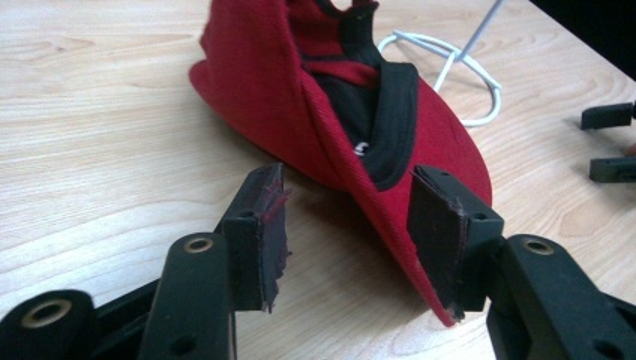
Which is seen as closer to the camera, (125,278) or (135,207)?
(125,278)

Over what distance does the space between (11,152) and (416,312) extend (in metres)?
0.24

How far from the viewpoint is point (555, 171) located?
0.972 ft

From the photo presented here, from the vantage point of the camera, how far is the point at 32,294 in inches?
5.70

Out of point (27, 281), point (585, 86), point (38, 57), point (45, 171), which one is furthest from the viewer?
point (585, 86)

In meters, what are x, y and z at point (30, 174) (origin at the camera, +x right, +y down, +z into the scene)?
(-0.155, -0.003, 0.174)

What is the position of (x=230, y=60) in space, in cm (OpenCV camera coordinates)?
(-4.6, -6.3, 17.0)

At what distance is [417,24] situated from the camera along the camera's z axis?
39.7 cm

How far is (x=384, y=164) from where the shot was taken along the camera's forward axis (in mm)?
218

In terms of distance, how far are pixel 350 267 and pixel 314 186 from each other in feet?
0.19

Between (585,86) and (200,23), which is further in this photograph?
(585,86)

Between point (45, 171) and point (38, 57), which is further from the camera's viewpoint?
point (38, 57)

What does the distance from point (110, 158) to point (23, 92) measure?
74 mm

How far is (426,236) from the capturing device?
9.5 centimetres

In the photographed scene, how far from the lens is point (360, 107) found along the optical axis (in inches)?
9.37

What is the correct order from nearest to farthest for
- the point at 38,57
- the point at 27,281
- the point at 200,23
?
the point at 27,281 < the point at 38,57 < the point at 200,23

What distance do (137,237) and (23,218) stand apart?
0.178 ft

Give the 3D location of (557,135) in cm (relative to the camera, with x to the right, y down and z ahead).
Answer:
(24.6, -4.6, 33.3)

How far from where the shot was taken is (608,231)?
0.878 ft

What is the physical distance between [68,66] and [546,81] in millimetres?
487

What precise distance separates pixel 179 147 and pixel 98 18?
145mm

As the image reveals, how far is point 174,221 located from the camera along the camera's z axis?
0.592ft

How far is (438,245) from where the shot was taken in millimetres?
88
